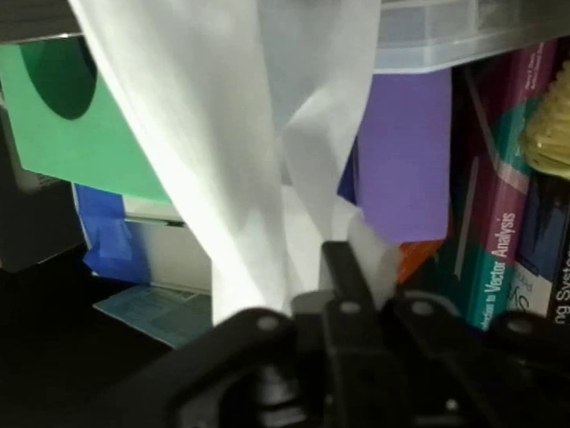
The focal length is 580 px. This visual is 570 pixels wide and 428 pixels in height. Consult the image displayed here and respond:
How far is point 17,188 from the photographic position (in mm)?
580

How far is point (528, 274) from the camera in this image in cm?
37.8

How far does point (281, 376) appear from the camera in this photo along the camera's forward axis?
11.9cm

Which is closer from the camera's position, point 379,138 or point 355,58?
point 355,58

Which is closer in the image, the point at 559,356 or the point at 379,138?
the point at 559,356

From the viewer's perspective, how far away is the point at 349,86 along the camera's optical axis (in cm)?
17.7

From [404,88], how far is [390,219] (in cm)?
5.5

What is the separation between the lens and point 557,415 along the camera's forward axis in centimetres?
9.0

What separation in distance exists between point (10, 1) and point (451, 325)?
23.5 cm

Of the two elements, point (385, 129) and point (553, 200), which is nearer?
point (385, 129)

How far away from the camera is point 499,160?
0.37 meters

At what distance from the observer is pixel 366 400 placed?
0.297 feet

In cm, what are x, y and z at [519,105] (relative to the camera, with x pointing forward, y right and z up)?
(35.6, 13.9, 6.5)

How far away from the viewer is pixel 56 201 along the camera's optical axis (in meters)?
0.62

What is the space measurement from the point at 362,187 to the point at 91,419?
0.589 feet

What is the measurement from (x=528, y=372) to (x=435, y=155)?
139mm

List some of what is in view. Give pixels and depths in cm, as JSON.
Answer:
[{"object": "green block", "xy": [91, 136], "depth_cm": 27.9}, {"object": "purple box", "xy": [404, 155], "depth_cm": 24.3}]

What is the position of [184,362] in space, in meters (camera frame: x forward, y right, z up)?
(0.104, -0.018, -0.027)
